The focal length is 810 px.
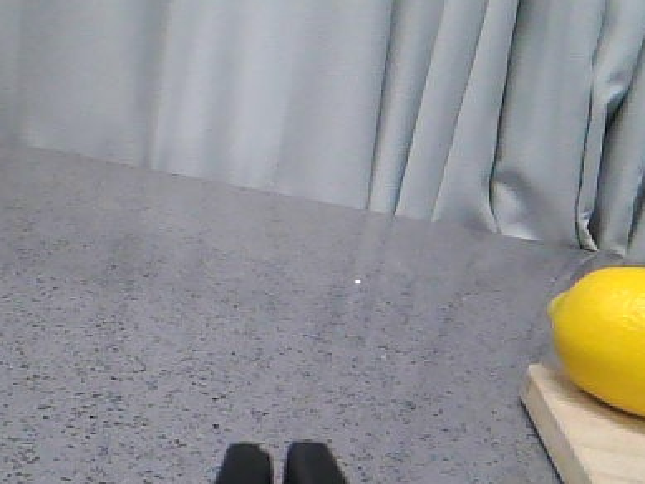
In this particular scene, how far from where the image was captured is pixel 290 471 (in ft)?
0.328

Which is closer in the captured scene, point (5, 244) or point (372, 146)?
point (5, 244)

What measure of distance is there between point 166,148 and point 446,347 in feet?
1.188

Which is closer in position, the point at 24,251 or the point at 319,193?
the point at 24,251

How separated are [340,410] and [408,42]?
420 mm

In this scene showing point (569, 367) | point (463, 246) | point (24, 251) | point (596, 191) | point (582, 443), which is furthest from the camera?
point (596, 191)

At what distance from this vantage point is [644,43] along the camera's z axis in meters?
0.677

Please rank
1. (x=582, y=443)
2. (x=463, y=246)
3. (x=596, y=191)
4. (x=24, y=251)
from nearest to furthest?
(x=582, y=443) → (x=24, y=251) → (x=463, y=246) → (x=596, y=191)

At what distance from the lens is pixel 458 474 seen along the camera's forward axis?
0.331 m

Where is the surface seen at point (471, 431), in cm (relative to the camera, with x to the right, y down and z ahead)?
(6.6, 8.5, 36.7)

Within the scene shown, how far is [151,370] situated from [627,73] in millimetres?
489

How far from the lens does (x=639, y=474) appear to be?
321mm

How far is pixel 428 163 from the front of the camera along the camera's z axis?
2.338 ft

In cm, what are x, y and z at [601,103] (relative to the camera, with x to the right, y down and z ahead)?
(22.3, -11.1, 67.7)

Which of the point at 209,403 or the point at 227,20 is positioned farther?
the point at 227,20

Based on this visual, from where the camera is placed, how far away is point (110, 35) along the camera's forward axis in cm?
67.8

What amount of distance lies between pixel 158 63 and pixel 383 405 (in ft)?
1.429

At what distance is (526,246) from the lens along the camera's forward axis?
706 mm

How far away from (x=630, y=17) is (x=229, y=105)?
1.078ft

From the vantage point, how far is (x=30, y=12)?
2.181ft

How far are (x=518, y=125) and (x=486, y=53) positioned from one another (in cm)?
7.1

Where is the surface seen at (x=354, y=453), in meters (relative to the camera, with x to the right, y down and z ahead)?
(0.013, 0.086, 0.329)

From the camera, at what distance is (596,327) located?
357mm
